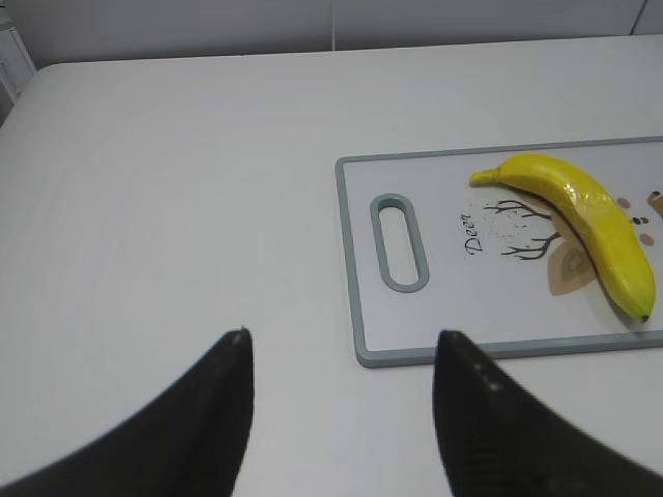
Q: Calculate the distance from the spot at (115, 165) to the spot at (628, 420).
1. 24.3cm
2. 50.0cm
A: 2
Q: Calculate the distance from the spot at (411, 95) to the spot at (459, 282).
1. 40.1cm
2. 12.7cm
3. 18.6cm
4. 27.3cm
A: 4
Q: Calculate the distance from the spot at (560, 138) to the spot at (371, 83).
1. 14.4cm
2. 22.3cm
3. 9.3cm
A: 2
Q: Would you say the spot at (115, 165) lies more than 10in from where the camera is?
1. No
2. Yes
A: 2
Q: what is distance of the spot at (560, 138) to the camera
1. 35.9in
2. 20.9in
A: 2
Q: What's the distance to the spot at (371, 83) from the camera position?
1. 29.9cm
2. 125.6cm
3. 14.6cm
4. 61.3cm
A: 4
